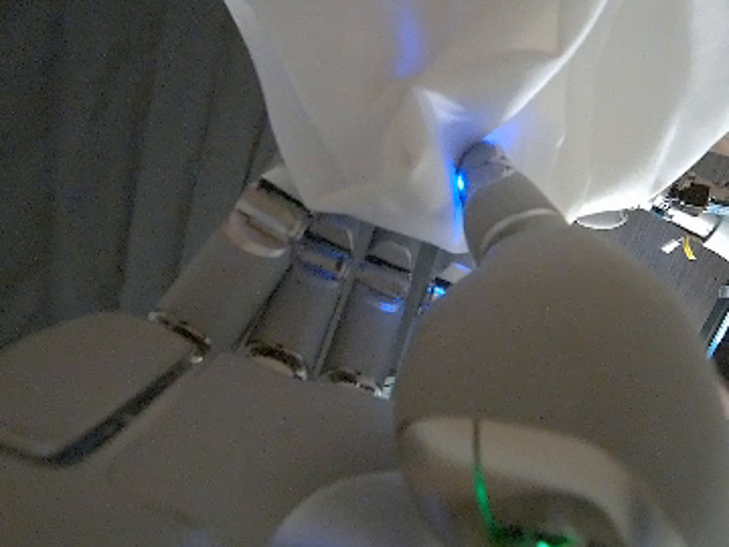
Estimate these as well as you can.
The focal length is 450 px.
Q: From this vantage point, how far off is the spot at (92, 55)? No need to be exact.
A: approximately 67 cm
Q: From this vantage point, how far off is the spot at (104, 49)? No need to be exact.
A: approximately 67 cm
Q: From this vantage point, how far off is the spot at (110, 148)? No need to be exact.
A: approximately 75 cm
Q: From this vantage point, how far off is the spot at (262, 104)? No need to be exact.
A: approximately 82 cm
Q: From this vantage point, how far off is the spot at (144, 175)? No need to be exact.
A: approximately 79 cm
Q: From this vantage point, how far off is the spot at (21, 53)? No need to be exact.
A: approximately 64 cm
